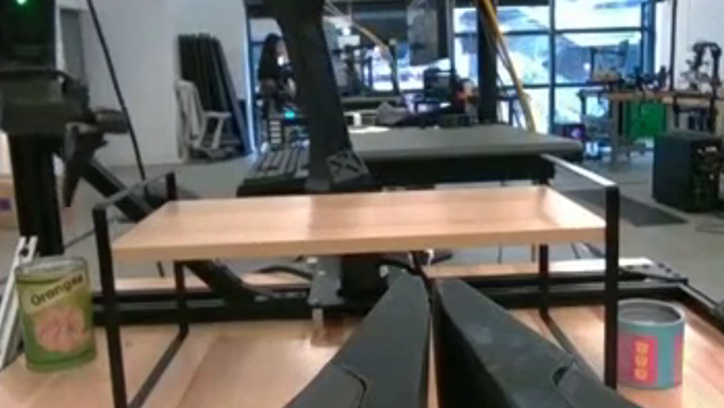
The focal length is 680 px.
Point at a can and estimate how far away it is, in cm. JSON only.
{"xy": [52, 278], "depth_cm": 64.1}
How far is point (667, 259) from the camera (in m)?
3.85
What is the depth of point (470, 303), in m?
0.10
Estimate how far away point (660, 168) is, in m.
5.30
